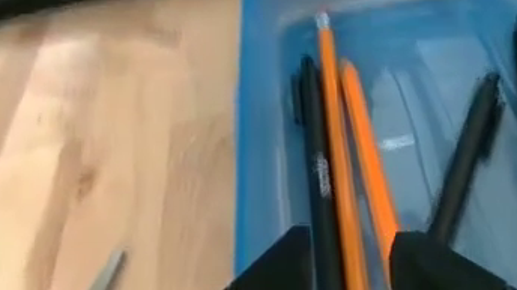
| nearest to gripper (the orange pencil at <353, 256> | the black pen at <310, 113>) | the orange pencil |
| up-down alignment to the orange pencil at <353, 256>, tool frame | down 35 mm |
